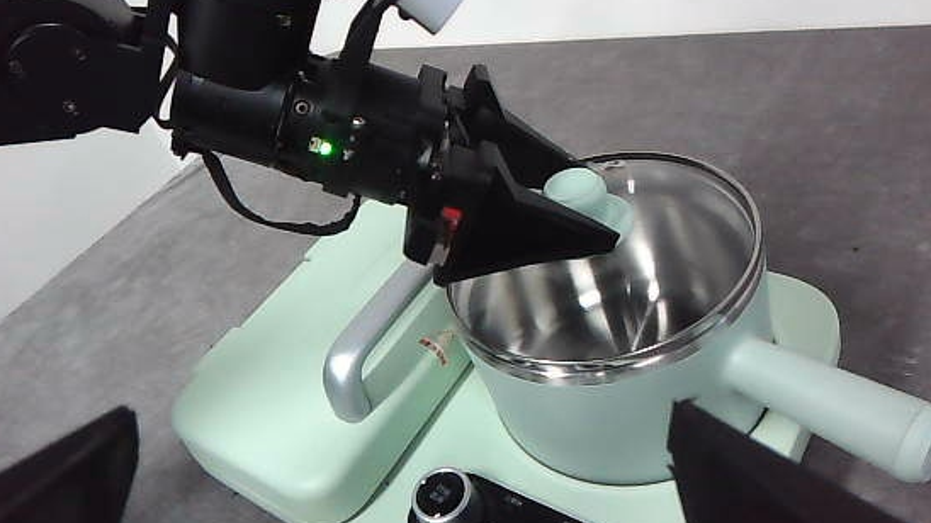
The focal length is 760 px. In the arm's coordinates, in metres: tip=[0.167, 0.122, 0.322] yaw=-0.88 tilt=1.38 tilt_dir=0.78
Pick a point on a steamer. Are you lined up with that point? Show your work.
Steamer: at (612, 418)
Where the gripper would land if lowered straight down: below the picture
Offset right in the picture ≈ 0.024 m
Offset up in the picture ≈ 0.164 m
Picture right, in the arm's axes = (cos(yaw), sin(yaw)) = (cos(-0.88), sin(-0.88)) = (0.637, -0.771)
Picture up, in the arm's axes = (-sin(yaw), cos(yaw)) = (0.771, 0.637)
Move = offset right × picture right + offset up × picture up = 0.024 × (0.637, -0.771) + 0.164 × (0.771, 0.637) = (0.142, 0.086) m
Target = tip + move = (0.167, 0.122) + (0.142, 0.086) = (0.309, 0.208) m
Length of the move = √(0.142² + 0.086²) = 0.166 m
Lined up (within 0.02 m)? 0.166 ≥ 0.02, so no
